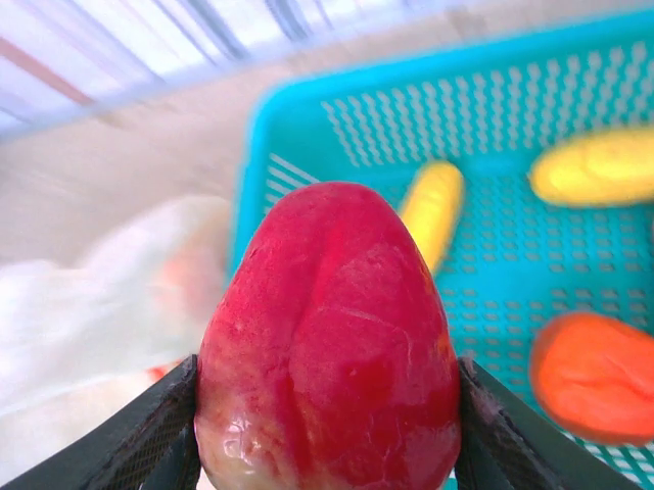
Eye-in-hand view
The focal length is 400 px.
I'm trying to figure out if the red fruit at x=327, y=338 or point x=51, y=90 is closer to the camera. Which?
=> red fruit at x=327, y=338
